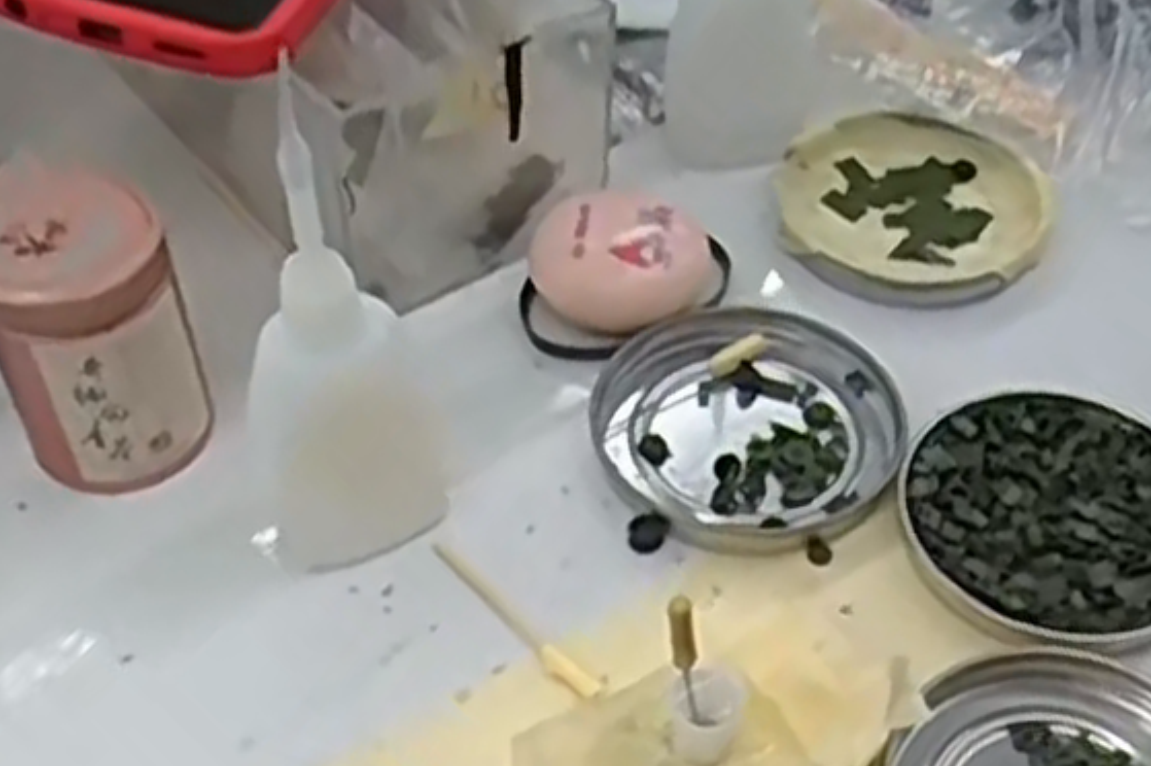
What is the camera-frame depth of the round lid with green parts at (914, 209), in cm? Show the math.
Opposite edges: (778, 209), (1053, 209)
Actual size across the view ≈ 8.3 cm
Apparent size = 1053 - 778 = 275 px
Focal length ≈ 1500 px
Distance = focal length * actual size / apparent size = 1500 * 8.3 / 275 = 45.3 cm
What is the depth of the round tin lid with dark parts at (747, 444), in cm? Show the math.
Opposite edges: (589, 428), (908, 428)
Actual size across the view ≈ 8.3 cm
Apparent size = 908 - 589 = 319 px
Distance = focal length * actual size / apparent size = 1500 * 8.3 / 319 = 39.0 cm
